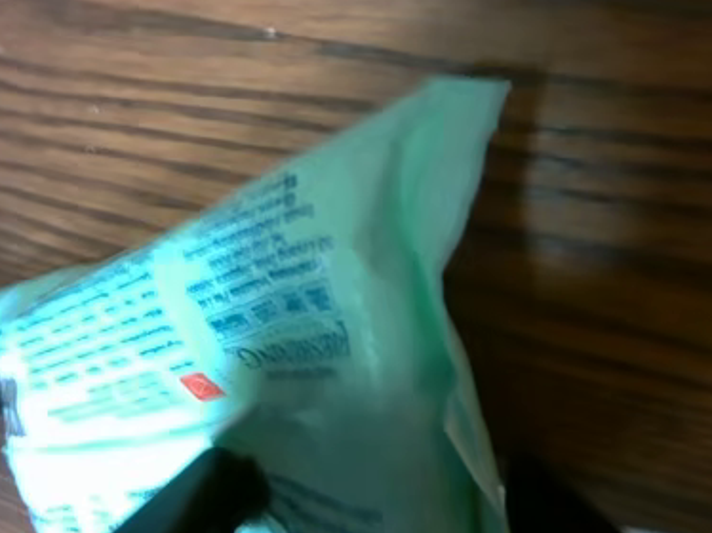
How far do the fingertips need to slide left or right to match up with the mint-green packet @ [254, 339]?
Roughly 1.8 centimeters left.
What is the vertical displacement of the mint-green packet @ [254, 339] from the gripper axis in the gripper frame?
Nudge it 2.3 centimeters up.
Depth of the mint-green packet @ [254, 339] from the viewer?
About 9.0 centimeters from the camera.
